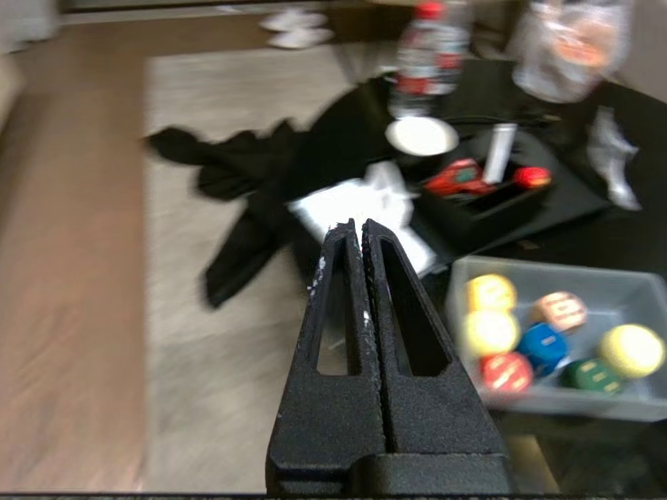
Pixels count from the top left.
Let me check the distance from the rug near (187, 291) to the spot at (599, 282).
~87.5 cm
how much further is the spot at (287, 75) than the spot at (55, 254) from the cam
~58.4 cm
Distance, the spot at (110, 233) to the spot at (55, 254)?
~14.2 cm
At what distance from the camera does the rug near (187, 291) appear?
~111.9 cm
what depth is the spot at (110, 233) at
~121.9 cm
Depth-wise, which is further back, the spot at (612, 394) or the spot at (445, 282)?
the spot at (445, 282)
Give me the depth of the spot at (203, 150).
~132.9 cm
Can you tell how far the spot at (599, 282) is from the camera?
~60.2 cm
